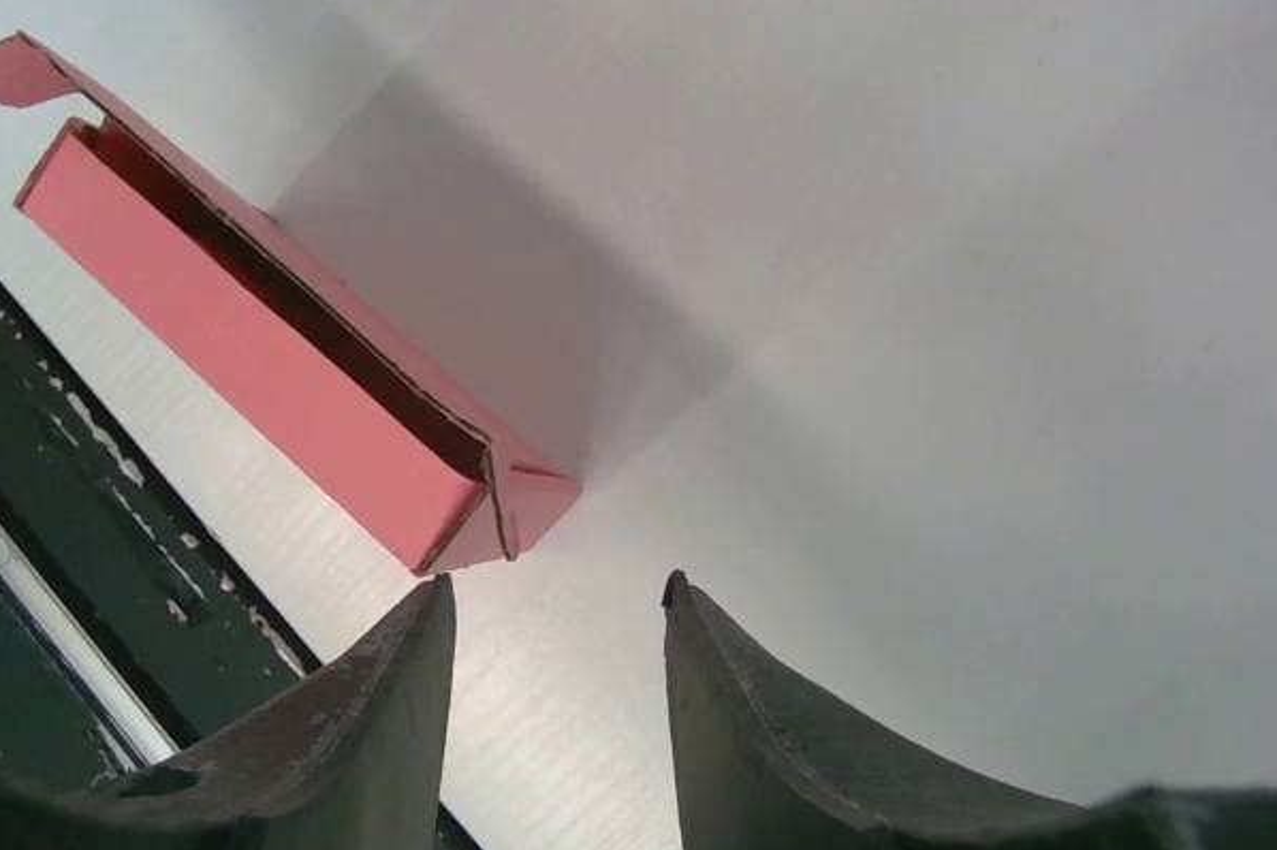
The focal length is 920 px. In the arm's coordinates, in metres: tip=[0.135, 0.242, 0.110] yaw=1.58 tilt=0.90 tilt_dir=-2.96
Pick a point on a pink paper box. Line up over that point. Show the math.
Pink paper box: at (374, 419)
Spot straight below the gripper: (643, 552)
Gap right in the image ≈ -0.044 m
Gap up in the image ≈ 0.031 m
Image right, in the arm's axes = (cos(yaw), sin(yaw)) = (cos(1.58), sin(1.58)) = (-0.009, 1.000)
Image up, in the arm's axes = (-sin(yaw), cos(yaw)) = (-1.000, -0.009)
Move = gap right · image right + gap up · image up = -0.044 · (-0.009, 1.000) + 0.031 · (-1.000, -0.009) = (-0.031, -0.044) m
New position = tip + move = (0.135, 0.242) + (-0.031, -0.044) = (0.104, 0.198) m
Distance to move = √((-0.031)² + (-0.044)²) = 0.054 m
Lined up already (within 0.02 m)? 0.054 ≥ 0.02, so no
